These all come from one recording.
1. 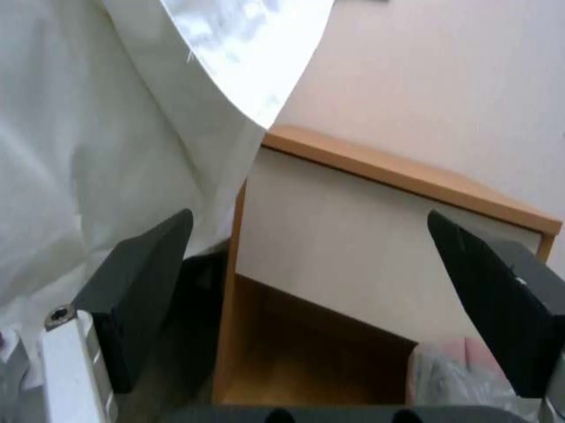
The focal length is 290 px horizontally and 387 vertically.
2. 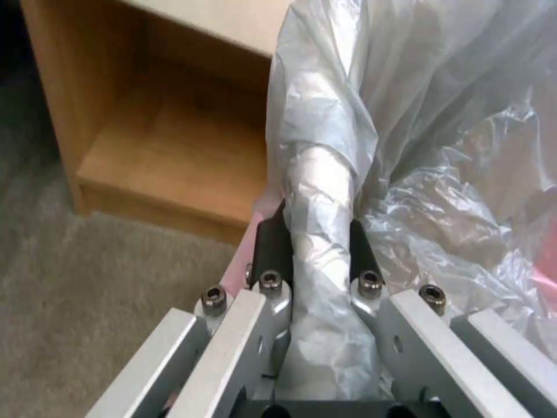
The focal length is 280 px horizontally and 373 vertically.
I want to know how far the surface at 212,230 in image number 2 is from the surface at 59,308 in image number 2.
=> 22.2 centimeters
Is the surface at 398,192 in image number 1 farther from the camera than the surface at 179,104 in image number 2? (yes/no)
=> No
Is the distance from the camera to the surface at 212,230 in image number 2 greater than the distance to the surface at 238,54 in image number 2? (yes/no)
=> No
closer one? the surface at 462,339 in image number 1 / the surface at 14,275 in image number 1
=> The surface at 14,275 in image number 1
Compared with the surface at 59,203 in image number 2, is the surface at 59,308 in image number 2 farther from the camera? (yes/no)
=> No
